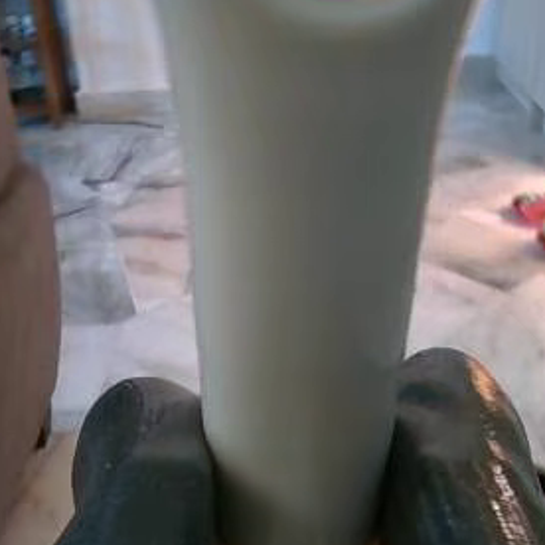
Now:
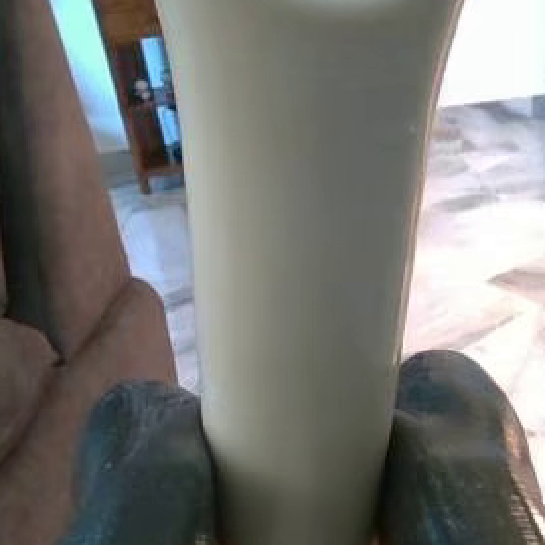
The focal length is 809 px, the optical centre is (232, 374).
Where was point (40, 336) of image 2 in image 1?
out of view
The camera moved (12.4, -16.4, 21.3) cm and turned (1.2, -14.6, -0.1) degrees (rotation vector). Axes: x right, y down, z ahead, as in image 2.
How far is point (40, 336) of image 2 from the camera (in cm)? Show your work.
Same point in image 1: out of view, so can't triangulate
Depth by eye ≈ 78.3 cm
